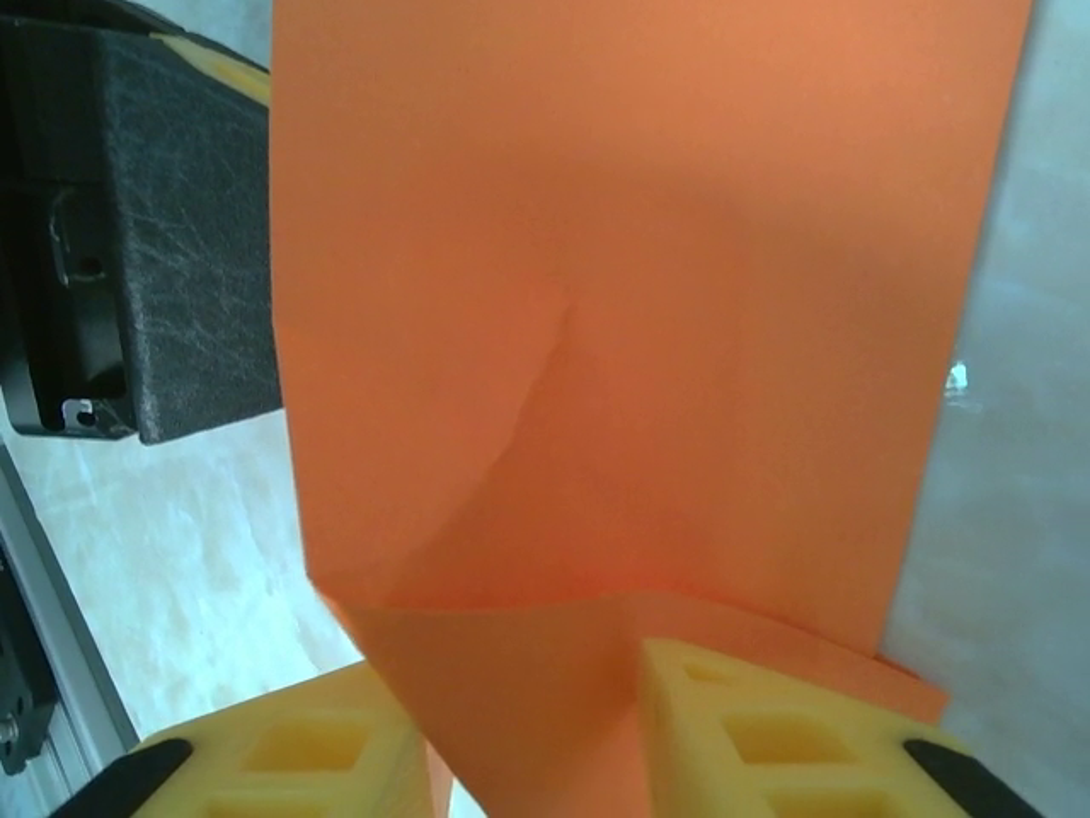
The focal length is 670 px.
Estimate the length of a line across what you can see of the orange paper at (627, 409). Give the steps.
Actual span ≈ 8.8 cm
Endpoints: (288, 409), (935, 409)
Apparent span = 935 - 288 = 647 px
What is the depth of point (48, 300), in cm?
9.0
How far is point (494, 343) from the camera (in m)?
0.092
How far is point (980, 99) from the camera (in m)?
0.084
